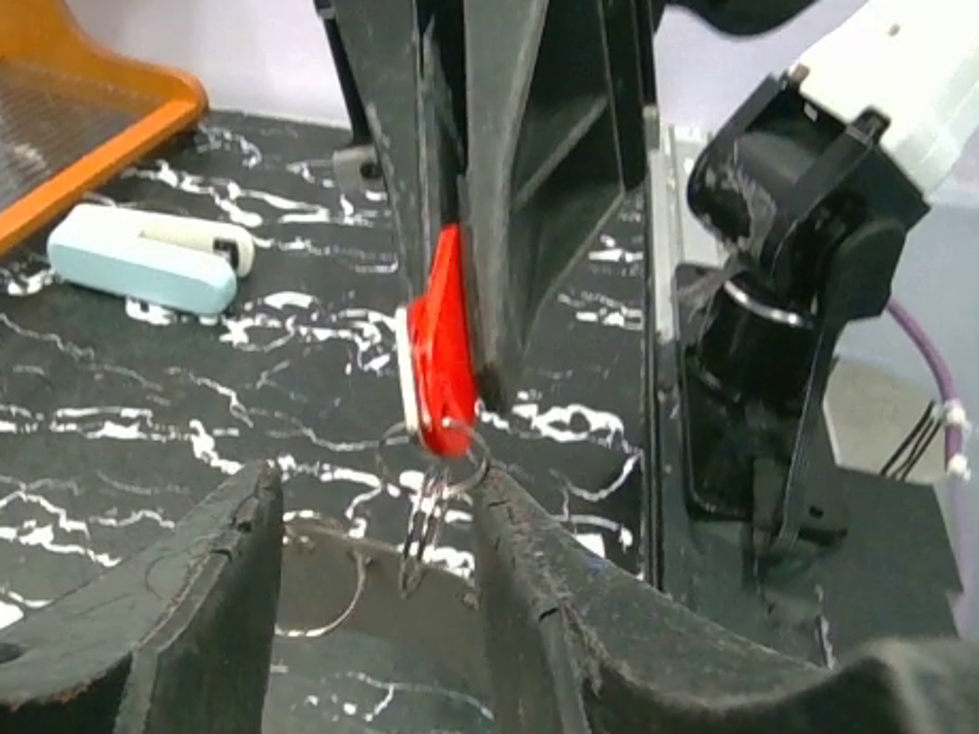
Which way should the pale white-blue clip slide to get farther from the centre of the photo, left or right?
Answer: Left.
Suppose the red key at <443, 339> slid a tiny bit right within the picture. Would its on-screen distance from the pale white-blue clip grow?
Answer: Yes.
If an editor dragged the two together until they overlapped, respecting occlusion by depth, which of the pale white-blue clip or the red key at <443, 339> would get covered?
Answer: The pale white-blue clip.
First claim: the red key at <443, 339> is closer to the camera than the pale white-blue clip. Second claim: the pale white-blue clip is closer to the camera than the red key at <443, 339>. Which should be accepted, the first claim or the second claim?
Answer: The first claim.
